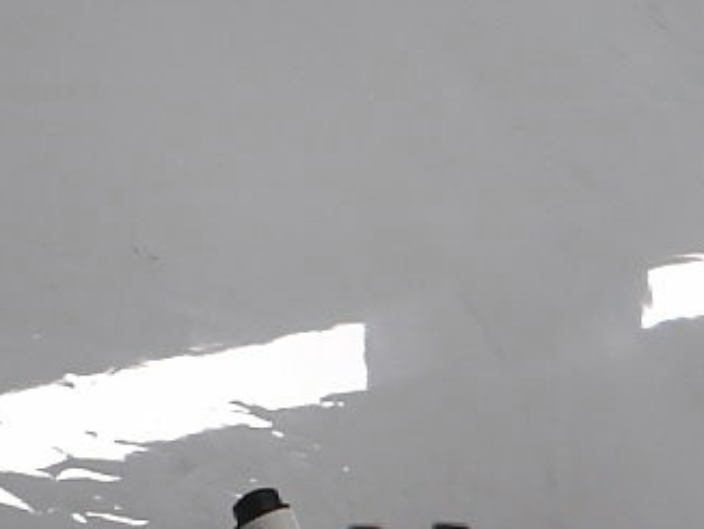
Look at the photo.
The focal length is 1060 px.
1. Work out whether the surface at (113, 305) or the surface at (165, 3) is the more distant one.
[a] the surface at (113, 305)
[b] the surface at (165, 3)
[b] the surface at (165, 3)
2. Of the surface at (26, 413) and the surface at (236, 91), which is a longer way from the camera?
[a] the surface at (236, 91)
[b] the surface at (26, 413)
[a] the surface at (236, 91)
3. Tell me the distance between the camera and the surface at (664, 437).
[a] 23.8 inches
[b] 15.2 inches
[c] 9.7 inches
[b] 15.2 inches
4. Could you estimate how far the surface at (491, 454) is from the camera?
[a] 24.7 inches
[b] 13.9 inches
[b] 13.9 inches
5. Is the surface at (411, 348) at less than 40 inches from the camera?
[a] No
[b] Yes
[b] Yes
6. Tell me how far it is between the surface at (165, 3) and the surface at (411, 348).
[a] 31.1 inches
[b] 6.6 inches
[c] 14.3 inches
[b] 6.6 inches
